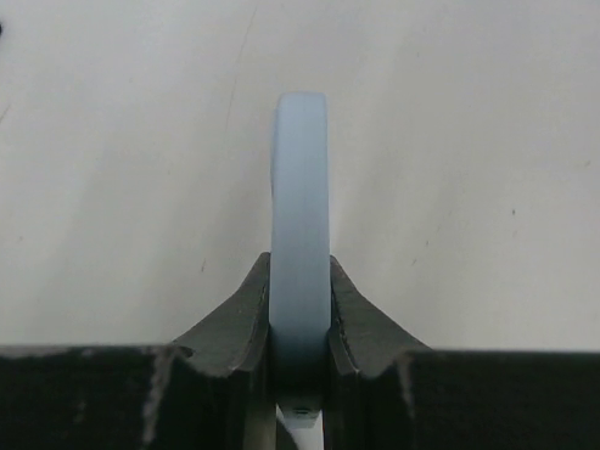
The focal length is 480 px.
How far is the light blue phone at x=301, y=191 located from the surface at x=40, y=166 (centimetres)?
37.3 cm
Is the surface at x=420, y=3 less than 98 cm from the camera? Write 1 for yes and 0 for no.
1
From the camera, how far is the light blue phone at x=301, y=191 (centimetres)?
10.2 cm
How far away from the viewer does the surface at x=40, y=166 sit (centimetres)?
40.1 cm
Next, the distance between the surface at x=315, y=33 and the surface at x=6, y=164. Answer in centimetres.
29.3 cm
How far back from the lens is the surface at x=539, y=161 (centimetres)?
36.6 cm
